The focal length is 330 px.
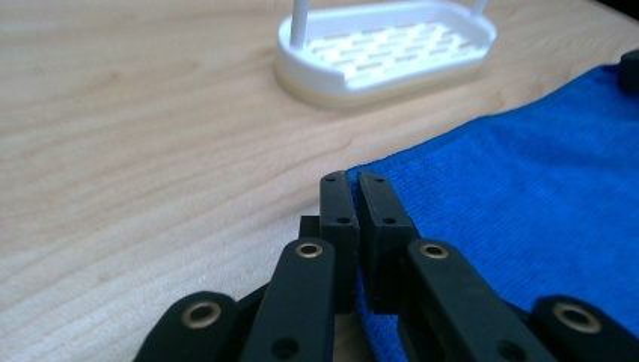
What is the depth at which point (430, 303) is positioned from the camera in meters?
0.061

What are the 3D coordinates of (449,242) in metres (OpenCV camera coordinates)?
(0.053, 0.025, 0.133)

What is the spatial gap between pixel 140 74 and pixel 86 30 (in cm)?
5.6

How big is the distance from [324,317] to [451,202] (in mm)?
117

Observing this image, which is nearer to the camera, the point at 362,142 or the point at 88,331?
the point at 88,331

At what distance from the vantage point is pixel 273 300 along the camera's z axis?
57 mm

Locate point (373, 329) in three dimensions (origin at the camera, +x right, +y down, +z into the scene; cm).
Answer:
(1.5, 4.1, 9.1)

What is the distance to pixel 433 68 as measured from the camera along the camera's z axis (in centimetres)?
20.6

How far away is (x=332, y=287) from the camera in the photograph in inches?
2.41

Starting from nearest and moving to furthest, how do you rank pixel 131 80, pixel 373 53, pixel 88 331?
pixel 88 331, pixel 131 80, pixel 373 53

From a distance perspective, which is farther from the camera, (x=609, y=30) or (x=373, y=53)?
(x=609, y=30)

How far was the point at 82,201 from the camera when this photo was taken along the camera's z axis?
0.417 feet

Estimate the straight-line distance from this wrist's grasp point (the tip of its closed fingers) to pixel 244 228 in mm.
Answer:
46

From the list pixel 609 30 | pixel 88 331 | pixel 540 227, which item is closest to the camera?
pixel 88 331

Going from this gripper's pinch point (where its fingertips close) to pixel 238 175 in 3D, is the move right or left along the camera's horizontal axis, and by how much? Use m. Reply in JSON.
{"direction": "left", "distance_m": 0.046}

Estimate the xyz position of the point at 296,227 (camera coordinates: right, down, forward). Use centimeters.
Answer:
(-1.0, 1.9, 13.6)

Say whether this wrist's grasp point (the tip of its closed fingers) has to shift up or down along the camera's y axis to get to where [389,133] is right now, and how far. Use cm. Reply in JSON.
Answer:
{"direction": "up", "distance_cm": 3.4}

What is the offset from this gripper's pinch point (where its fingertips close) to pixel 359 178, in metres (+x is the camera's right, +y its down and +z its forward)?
(0.003, -0.008, -0.006)

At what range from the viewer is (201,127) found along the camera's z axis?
0.163m

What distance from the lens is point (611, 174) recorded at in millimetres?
182

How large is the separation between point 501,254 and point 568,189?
0.074 metres

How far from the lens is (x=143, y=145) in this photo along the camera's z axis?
150mm

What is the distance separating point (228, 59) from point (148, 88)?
0.052 metres

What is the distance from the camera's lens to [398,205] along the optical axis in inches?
3.40

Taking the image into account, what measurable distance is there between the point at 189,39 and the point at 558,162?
235 mm

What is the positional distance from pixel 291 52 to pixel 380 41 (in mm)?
81

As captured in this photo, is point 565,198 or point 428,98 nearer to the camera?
point 565,198
